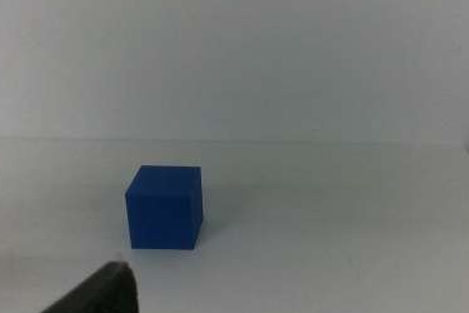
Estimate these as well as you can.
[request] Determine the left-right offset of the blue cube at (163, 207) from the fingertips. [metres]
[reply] left by 0.098
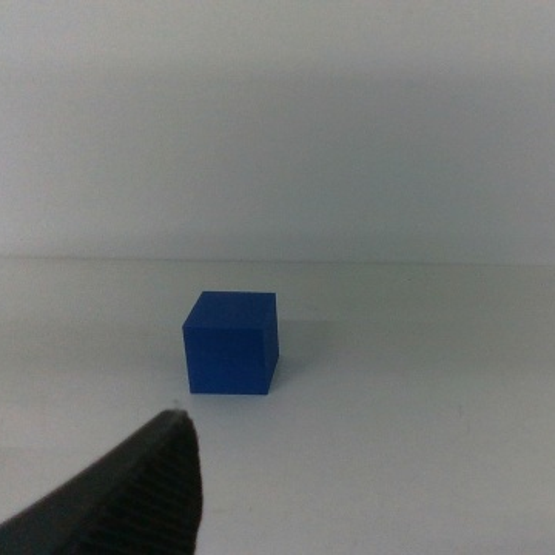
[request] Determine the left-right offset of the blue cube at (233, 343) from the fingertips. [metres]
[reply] left by 0.096
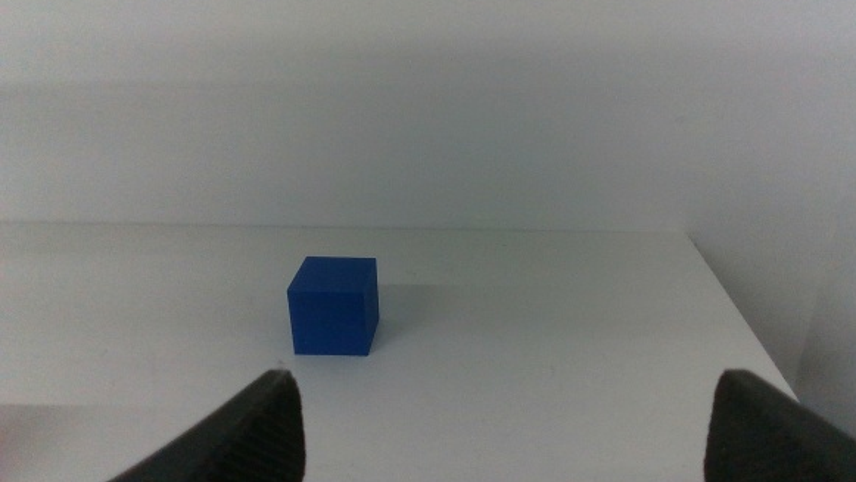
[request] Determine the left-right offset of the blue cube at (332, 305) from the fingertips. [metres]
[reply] left by 0.098
